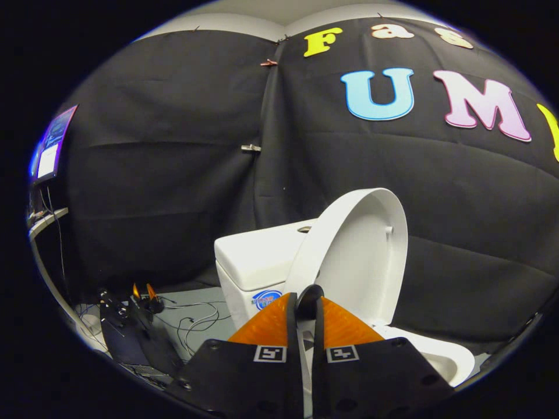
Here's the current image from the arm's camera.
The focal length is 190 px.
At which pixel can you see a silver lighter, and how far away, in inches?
I don't see the silver lighter anywhere in the frame.
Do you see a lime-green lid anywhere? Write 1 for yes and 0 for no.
0
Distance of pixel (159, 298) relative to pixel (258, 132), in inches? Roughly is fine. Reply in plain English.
Taking depth into account, pixel (258, 132) and pixel (159, 298) are 53 inches apart.
